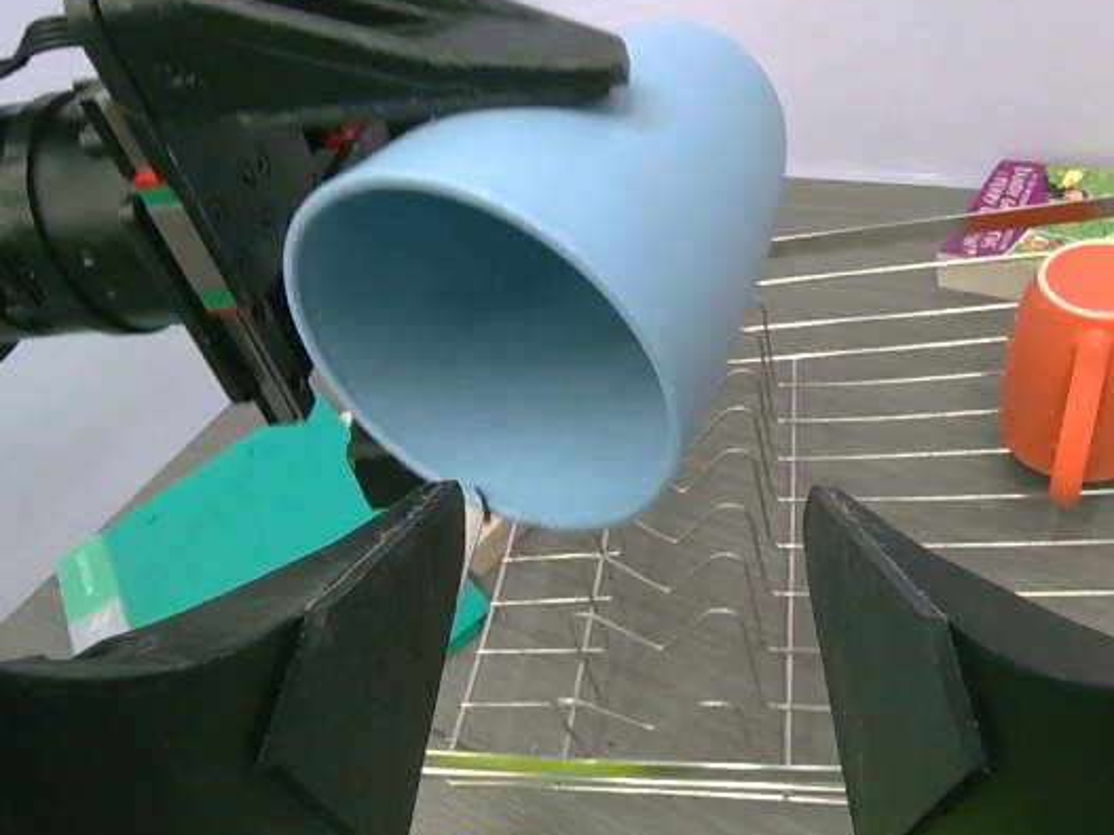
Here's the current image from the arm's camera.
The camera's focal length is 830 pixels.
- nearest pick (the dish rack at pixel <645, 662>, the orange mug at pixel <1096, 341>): The orange mug
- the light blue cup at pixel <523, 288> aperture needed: 9 centimeters
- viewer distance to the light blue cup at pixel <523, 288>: 19 centimeters
